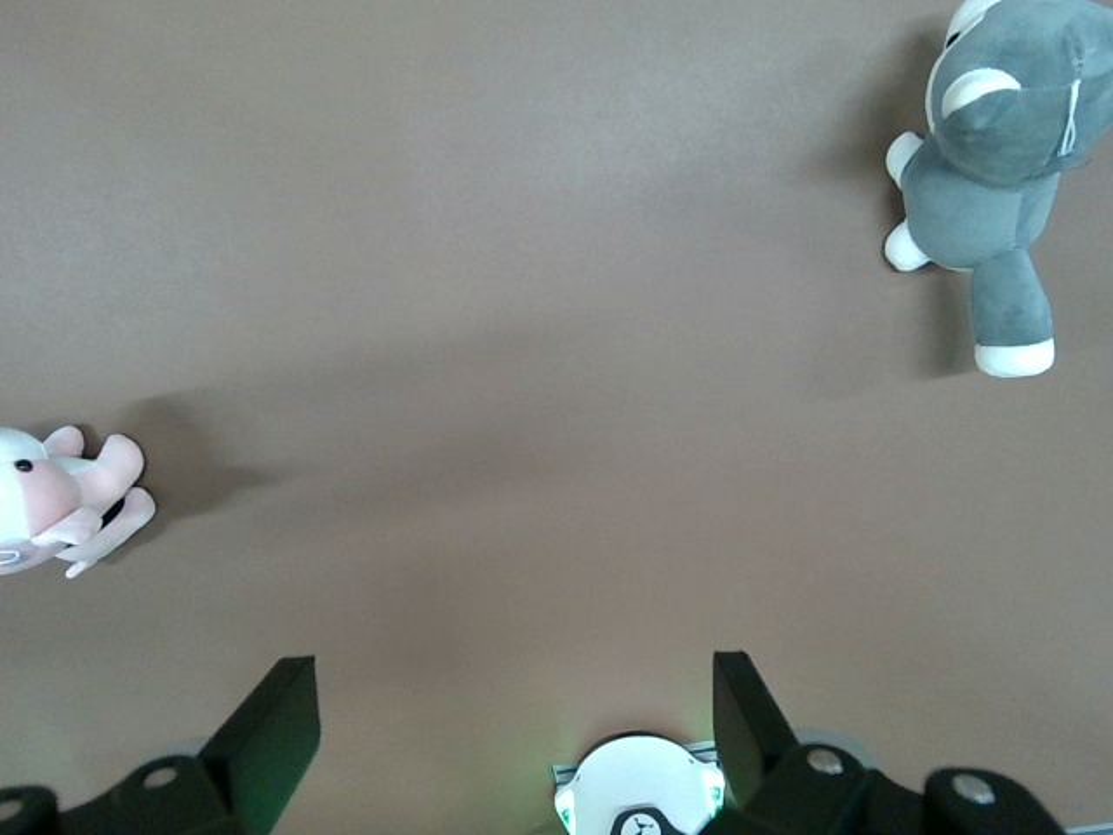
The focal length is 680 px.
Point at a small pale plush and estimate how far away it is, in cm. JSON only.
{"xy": [59, 494], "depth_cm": 52.9}
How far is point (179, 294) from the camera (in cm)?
59.5
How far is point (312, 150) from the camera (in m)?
0.560
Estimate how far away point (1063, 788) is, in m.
0.745
